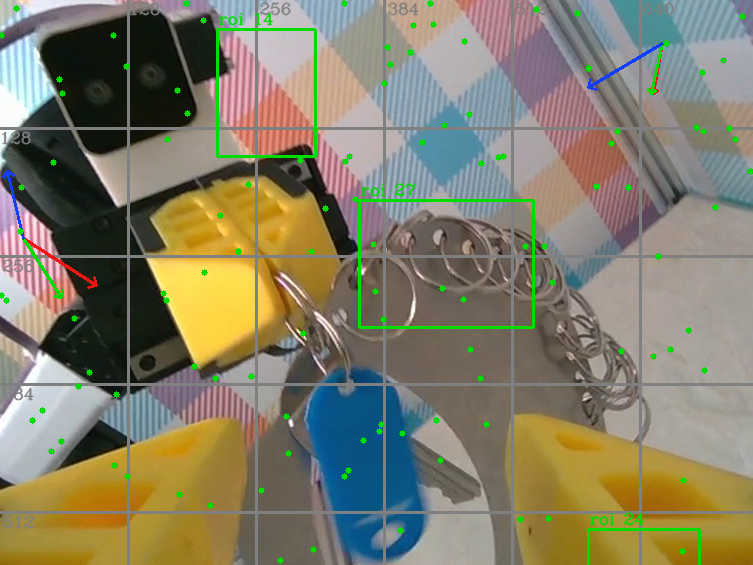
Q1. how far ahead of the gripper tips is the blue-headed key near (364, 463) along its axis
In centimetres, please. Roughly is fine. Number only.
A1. 3

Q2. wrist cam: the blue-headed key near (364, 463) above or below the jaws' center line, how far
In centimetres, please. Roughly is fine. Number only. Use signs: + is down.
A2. 3

